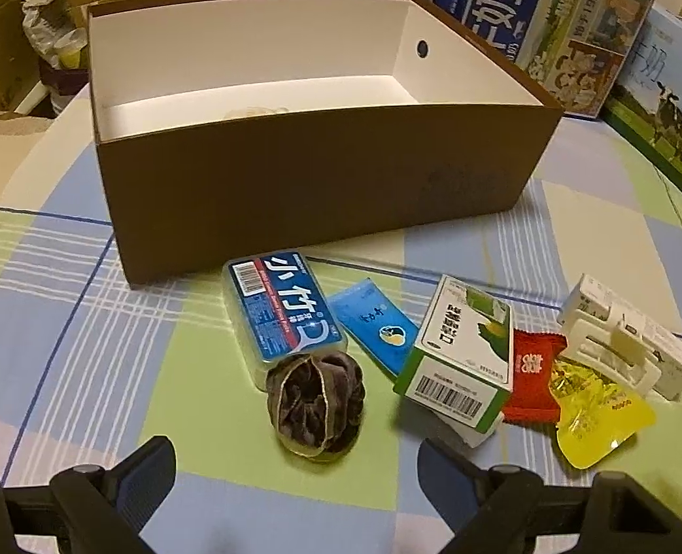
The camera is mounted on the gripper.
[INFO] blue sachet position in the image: (x=373, y=327)
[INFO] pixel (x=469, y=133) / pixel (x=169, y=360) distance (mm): 250
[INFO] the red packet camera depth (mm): 285
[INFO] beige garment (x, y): Not in this picture
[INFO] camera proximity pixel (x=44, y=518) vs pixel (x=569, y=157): pixel (x=44, y=518)
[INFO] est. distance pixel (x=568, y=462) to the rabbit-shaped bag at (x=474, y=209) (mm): Not found
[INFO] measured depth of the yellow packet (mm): 274
